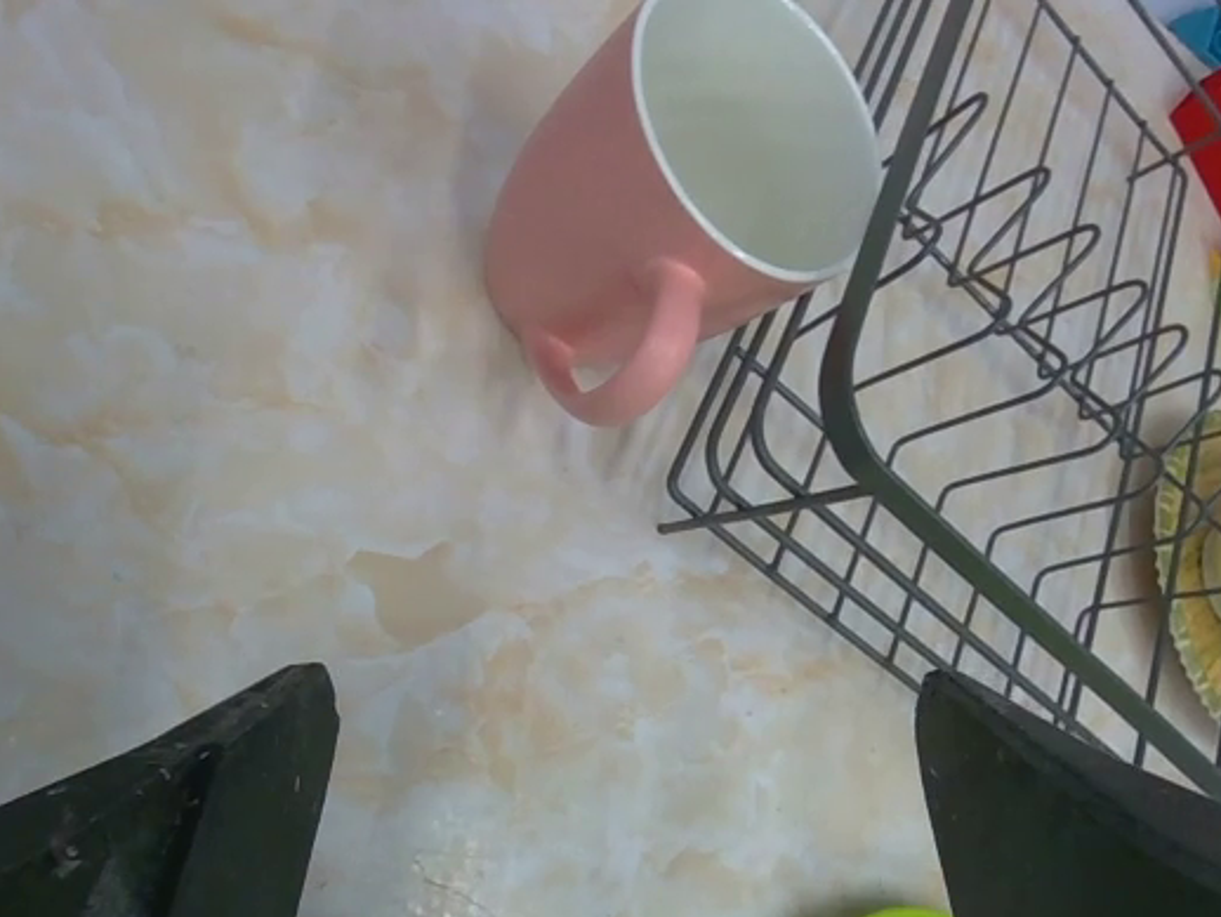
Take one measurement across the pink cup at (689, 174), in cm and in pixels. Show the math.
True size ≈ 11.8 cm
Edge pixels: (500, 310), (842, 66)
Size in the image = √((842 − 500)² + (310 − 66)²) = 420 px
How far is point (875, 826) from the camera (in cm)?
37.3
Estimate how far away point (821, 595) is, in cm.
37.8
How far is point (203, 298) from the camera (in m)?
0.271
